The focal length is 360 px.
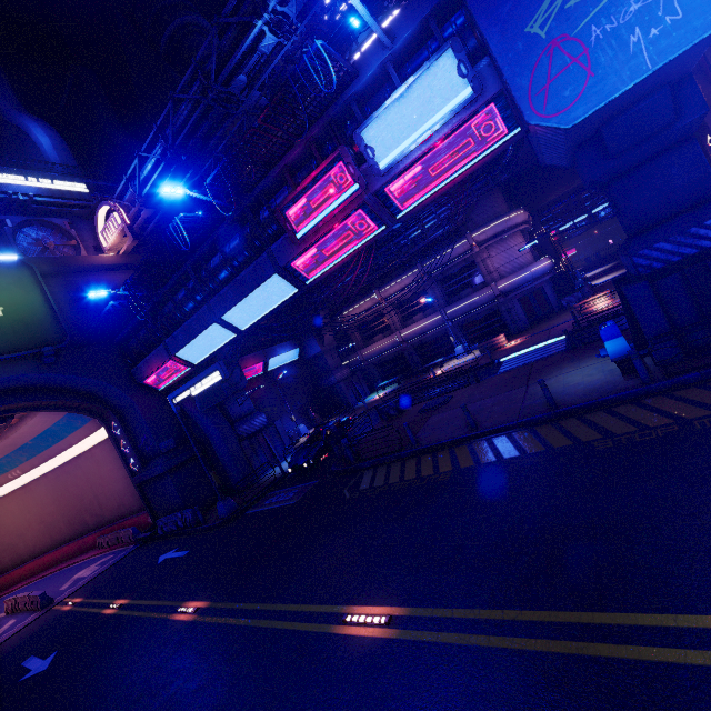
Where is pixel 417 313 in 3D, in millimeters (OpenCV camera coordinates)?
(6016, -4065, 34688)

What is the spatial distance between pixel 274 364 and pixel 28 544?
27153mm

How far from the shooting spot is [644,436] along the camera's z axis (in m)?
8.55

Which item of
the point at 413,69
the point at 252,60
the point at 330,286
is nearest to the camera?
the point at 413,69

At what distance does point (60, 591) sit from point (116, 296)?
62.1 ft

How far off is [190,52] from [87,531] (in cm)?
4952

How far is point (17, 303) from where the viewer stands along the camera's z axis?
64.6ft

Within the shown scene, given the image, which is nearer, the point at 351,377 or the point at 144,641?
the point at 144,641

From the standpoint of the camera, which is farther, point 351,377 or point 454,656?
point 351,377

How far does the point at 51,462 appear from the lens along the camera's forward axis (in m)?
31.0

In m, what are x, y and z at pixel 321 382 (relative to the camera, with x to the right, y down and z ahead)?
(-3.51, 2.82, 36.81)

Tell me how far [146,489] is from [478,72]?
28598 millimetres

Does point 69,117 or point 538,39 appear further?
point 69,117

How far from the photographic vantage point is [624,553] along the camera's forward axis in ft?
19.1

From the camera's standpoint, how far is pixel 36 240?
24344 millimetres

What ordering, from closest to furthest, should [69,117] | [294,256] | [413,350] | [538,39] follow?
[538,39] → [294,256] → [413,350] → [69,117]

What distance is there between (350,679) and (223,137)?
177ft

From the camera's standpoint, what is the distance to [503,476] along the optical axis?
390 inches

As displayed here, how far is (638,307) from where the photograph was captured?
435 inches

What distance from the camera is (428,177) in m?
11.8

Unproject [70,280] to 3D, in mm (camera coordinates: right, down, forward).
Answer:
(-18286, -4812, 22812)

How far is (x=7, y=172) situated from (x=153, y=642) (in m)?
29.1

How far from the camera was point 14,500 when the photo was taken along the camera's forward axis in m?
31.9
